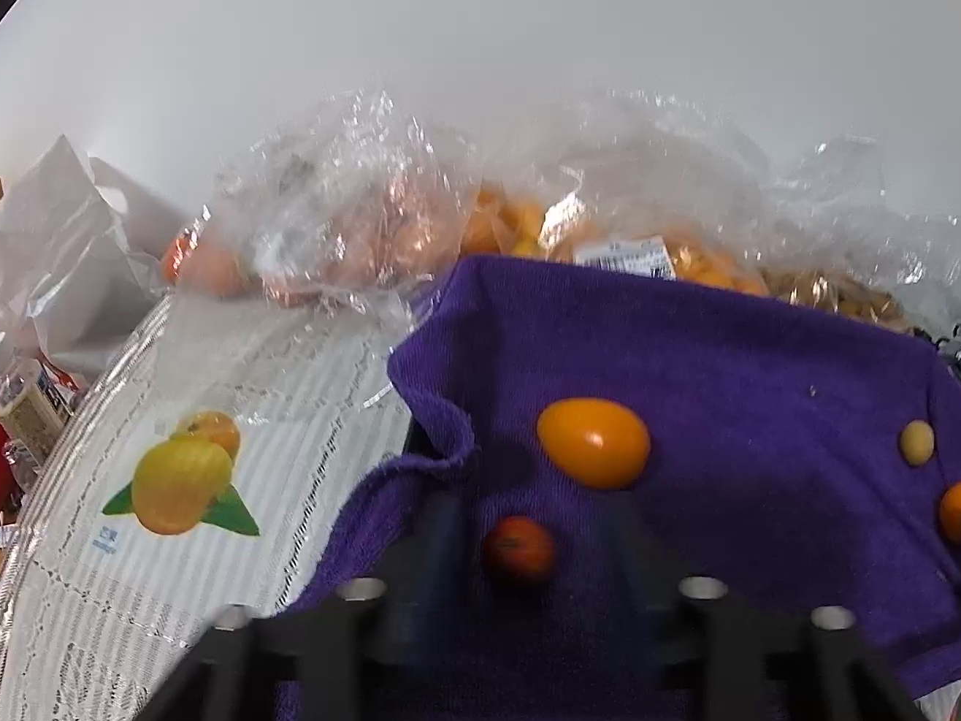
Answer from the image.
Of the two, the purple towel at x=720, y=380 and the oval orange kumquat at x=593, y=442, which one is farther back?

purple towel

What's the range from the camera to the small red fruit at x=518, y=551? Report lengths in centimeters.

12.6

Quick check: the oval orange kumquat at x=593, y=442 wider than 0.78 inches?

Yes.

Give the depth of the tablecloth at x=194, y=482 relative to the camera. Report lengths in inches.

5.8

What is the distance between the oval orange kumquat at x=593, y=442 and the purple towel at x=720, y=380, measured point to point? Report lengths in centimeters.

10.5

